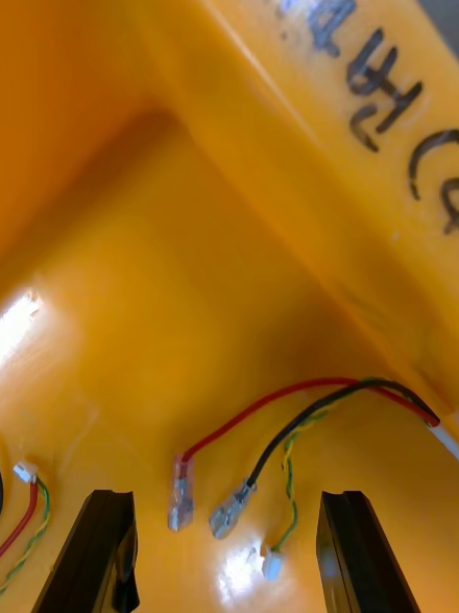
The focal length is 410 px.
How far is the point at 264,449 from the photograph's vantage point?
12.2cm

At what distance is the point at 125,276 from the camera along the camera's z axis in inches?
4.34

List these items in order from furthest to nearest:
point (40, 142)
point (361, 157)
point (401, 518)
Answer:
point (401, 518), point (40, 142), point (361, 157)

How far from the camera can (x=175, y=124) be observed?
10.2cm

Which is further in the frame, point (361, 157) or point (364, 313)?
point (364, 313)

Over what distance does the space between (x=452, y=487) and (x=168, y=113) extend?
13.6 centimetres

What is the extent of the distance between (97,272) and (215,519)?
0.269 ft

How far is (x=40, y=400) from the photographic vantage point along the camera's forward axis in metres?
0.116

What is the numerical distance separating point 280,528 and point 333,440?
3.4 cm

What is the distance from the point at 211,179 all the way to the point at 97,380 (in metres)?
0.064

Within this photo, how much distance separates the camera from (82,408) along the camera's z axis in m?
0.118

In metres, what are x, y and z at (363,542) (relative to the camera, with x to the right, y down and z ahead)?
(0.027, 0.048, 0.083)

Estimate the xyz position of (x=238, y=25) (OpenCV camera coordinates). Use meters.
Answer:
(0.001, -0.028, 0.040)

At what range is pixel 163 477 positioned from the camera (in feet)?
0.404

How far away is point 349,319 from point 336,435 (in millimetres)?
36

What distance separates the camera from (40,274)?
109mm

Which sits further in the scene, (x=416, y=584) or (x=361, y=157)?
(x=416, y=584)

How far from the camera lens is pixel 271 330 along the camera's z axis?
115mm

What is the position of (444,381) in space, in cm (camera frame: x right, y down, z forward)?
(4.4, 1.5, 8.5)

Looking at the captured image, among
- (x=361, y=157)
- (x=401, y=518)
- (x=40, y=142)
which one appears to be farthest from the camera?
(x=401, y=518)

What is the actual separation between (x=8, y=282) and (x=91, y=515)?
0.063m

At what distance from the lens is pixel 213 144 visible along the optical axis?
98 mm

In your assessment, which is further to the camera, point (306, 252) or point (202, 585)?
point (202, 585)
